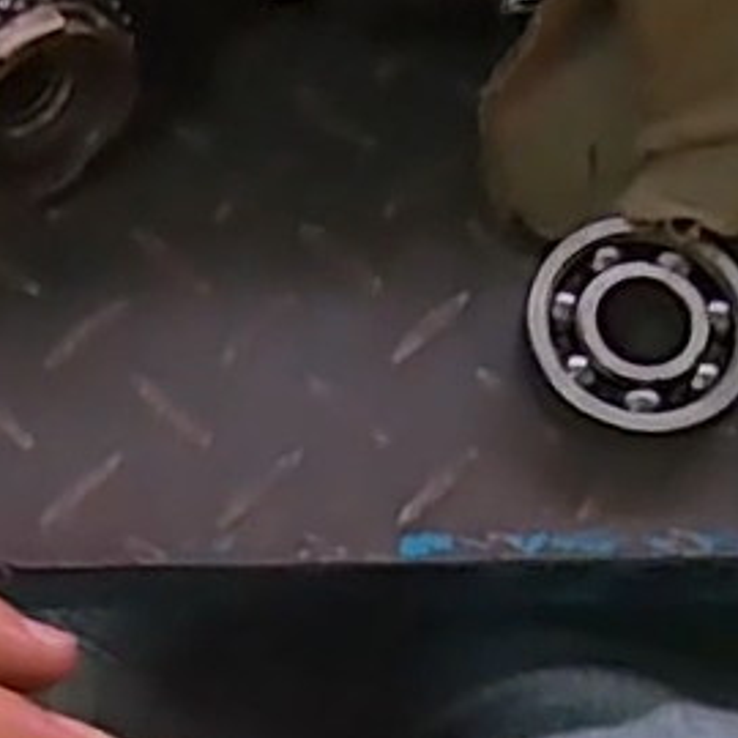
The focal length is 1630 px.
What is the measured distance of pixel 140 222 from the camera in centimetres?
38.6

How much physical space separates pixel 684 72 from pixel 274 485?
132mm

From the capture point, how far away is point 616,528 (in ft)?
1.20

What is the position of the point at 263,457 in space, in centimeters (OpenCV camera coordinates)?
(-2.4, 2.0, 36.6)

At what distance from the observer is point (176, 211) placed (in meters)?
0.39

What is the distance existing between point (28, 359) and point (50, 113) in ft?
0.18

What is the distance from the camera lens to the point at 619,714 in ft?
1.25

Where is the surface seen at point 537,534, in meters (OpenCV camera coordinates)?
(0.037, 0.037, 0.364)

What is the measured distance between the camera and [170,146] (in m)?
0.39

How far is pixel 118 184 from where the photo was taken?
389mm

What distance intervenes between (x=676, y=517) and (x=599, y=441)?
0.02m

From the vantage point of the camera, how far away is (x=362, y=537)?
0.36m

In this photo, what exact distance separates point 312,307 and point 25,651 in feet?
0.40

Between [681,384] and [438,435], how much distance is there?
0.06 metres

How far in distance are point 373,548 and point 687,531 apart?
0.230 feet

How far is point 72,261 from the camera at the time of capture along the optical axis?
0.38m

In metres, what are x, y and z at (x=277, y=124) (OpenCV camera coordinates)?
(-0.022, -0.060, 0.398)

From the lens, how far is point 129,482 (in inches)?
14.26
